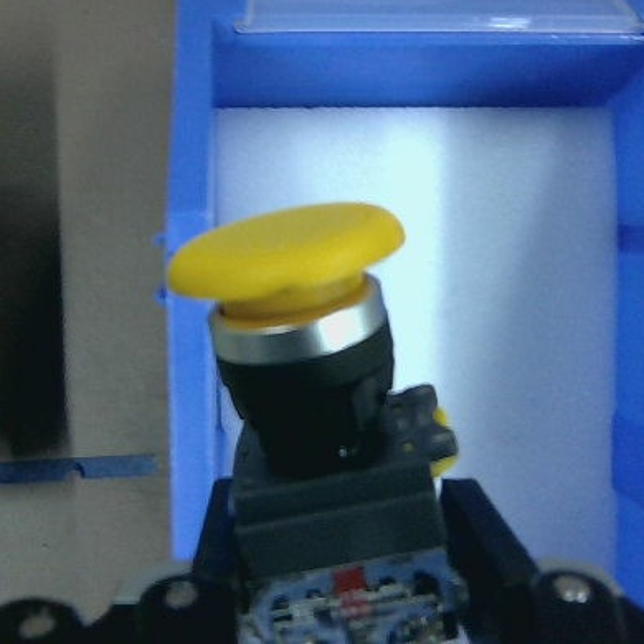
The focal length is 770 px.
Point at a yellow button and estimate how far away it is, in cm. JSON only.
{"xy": [289, 263], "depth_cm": 13.3}
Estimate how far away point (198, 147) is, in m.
0.239
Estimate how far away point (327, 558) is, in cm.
12.6
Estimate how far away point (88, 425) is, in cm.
34.5
